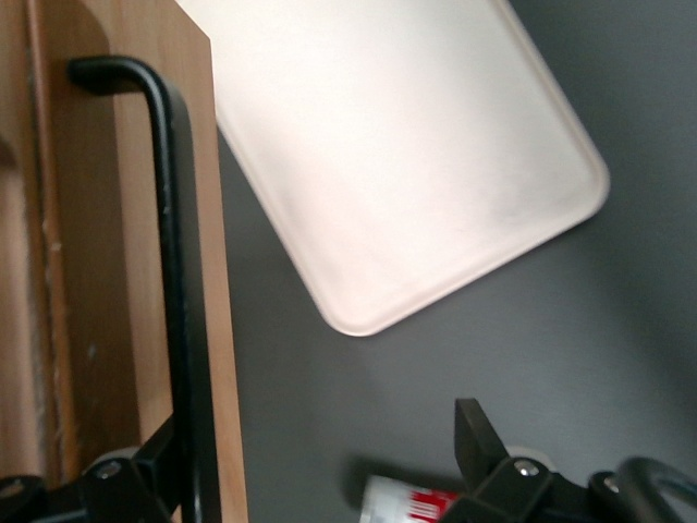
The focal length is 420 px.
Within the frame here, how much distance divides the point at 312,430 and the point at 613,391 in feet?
0.89

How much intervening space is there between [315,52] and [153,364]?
0.32 meters

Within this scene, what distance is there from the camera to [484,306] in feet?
1.21

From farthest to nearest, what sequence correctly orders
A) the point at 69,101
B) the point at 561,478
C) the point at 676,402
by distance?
1. the point at 676,402
2. the point at 69,101
3. the point at 561,478

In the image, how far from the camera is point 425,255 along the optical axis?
373 millimetres

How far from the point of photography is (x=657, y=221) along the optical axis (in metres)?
0.35

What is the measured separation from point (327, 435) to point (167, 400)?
0.26 metres

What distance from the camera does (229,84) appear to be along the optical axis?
15.44 inches

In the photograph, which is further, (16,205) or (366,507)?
(366,507)

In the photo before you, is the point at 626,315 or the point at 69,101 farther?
the point at 626,315

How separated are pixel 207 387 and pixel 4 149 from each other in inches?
3.38

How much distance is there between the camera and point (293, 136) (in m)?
0.39

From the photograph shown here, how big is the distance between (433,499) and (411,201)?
257 millimetres

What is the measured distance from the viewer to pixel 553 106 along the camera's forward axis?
35.3 cm

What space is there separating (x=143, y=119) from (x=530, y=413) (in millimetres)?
367

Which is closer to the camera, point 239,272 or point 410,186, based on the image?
point 410,186

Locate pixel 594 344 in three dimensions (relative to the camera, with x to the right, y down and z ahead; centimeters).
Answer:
(20.7, 7.1, 35.7)

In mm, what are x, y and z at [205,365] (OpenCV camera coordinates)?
(-45, 31, 126)

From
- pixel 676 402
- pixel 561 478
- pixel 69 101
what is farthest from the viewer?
pixel 676 402

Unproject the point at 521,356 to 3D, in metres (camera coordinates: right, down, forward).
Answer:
(0.147, 0.083, 0.367)

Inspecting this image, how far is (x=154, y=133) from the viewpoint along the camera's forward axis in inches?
4.75

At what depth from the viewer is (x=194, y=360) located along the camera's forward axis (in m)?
0.12

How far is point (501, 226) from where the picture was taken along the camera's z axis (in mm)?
363
